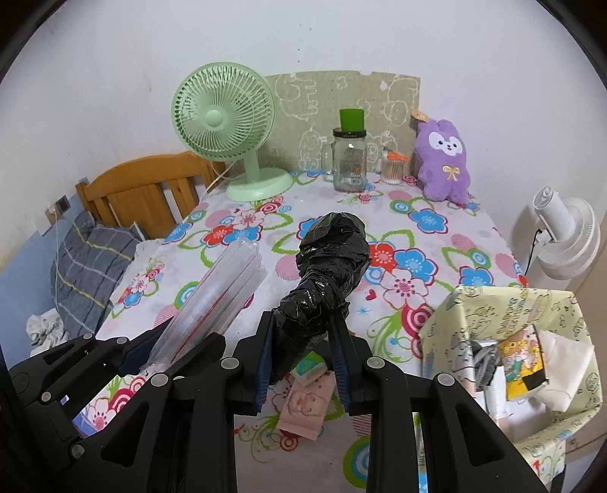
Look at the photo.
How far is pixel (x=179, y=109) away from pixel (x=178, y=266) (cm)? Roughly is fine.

31 cm

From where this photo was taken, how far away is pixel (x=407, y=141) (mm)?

514 mm

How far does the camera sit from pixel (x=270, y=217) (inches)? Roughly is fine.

18 in

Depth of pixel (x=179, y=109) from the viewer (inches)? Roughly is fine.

14 in

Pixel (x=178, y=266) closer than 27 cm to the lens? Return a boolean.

false

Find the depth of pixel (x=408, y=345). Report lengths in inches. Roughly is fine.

9 in

